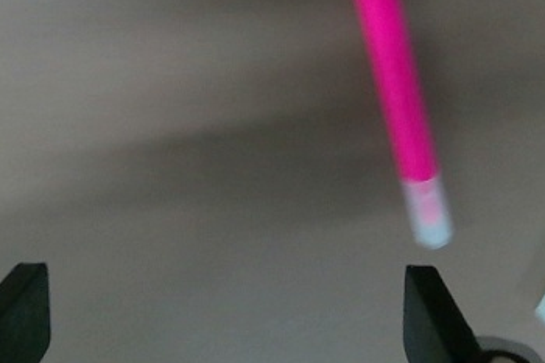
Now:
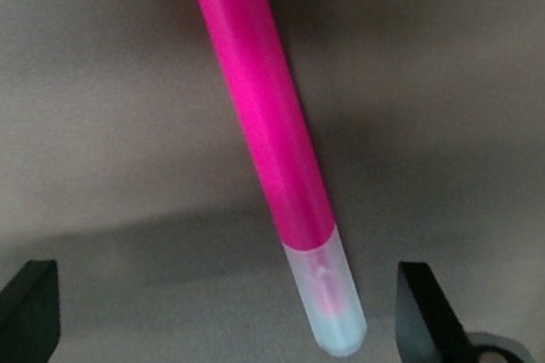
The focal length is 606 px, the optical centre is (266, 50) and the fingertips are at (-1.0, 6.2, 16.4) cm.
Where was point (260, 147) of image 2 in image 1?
[395, 120]
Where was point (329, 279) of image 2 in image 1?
[431, 200]
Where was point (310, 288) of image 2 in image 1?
[416, 206]
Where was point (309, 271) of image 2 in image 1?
[416, 195]
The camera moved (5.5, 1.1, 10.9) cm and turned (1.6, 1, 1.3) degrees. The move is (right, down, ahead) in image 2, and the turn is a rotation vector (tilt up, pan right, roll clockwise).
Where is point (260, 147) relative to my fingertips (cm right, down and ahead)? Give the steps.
Match in image 1: (395, 120)
Lens distortion: small
Without the rotation = (395, 120) rotated by (-1.6, -1, -1.3) degrees = (386, 134)
Parallax in x = 386 - 260 = 126 px
Pixels from centre = 386 - 266 = 120 px
Depth = (focal length * move right - pixels from centre * move ahead) / parallax = (606 * 5.5 - 120 * 10.9) / 126 = (3333 - 1308) / 126 = 2025 / 126 = 16.1 cm
Right of the camera = (x - centre x) * depth / focal length = (260 - 266) * 16.1 / 606 = -0.2 cm
Down from the camera = (y - centre y) * depth / focal length = (147 - 50) * 16.1 / 606 = 2.6 cm
Offset = (right, down, depth) - fingertips = (-0.2, 2.6, 16.1) - (-1.0, 6.2, 16.4) = (0.8, -3.6, -0.3) cm
Between the fingers? no
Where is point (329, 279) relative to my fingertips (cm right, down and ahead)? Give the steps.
Match in image 1: (431, 200)
Lens distortion: small
Without the rotation = (431, 200) rotated by (-1.6, -1, -1.3) degrees = (424, 214)
Parallax in x = 424 - 329 = 95 px
Pixels from centre = 424 - 266 = 158 px
Depth = (focal length * move right - pixels from centre * move ahead) / parallax = (606 * 5.5 - 158 * 10.9) / 95 = (3333 - 1722.2) / 95 = 1610.8 / 95 = 17.0 cm
Right of the camera = (x - centre x) * depth / focal length = (329 - 266) * 17.0 / 606 = 1.8 cm
Down from the camera = (y - centre y) * depth / focal length = (279 - 50) * 17.0 / 606 = 6.4 cm
Offset = (right, down, depth) - fingertips = (1.8, 6.4, 17.0) - (-1.0, 6.2, 16.4) = (2.8, 0.2, 0.6) cm
Between the fingers? maybe
